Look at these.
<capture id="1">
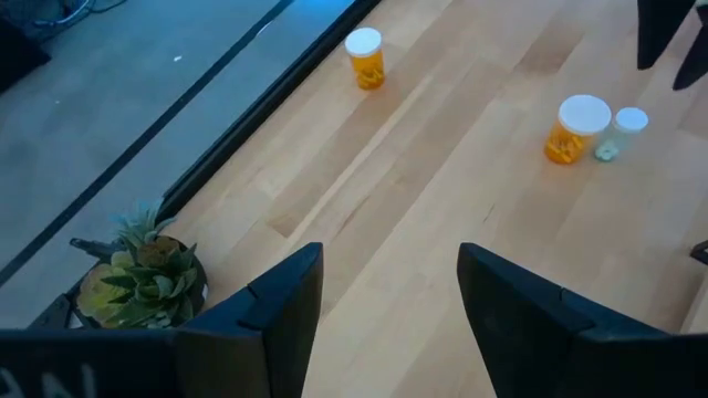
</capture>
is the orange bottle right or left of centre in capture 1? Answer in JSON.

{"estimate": "right"}

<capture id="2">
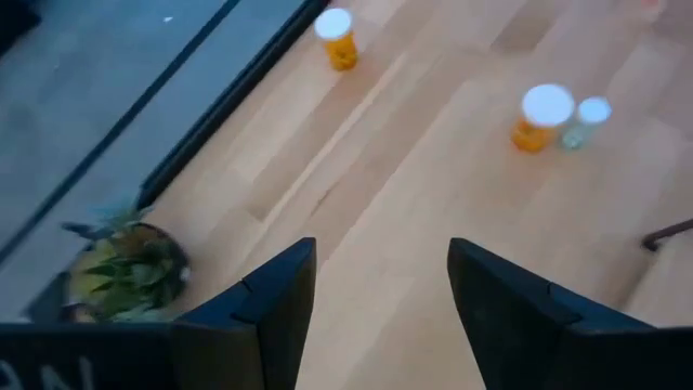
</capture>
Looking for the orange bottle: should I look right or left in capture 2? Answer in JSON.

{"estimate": "right"}

